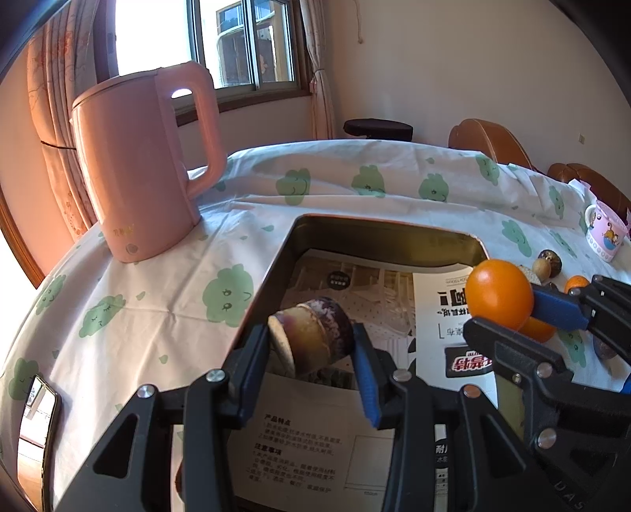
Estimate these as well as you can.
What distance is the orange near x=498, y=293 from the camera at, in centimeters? That's 8.0 centimeters.
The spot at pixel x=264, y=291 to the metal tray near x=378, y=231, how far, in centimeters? 9.9 centimeters
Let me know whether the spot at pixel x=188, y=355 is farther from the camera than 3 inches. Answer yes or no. Yes
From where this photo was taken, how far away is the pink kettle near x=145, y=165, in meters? About 0.194 meters.
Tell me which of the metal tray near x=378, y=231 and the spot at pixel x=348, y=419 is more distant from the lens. The metal tray near x=378, y=231 is further away.
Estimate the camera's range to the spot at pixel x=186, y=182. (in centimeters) About 25.1 centimeters.
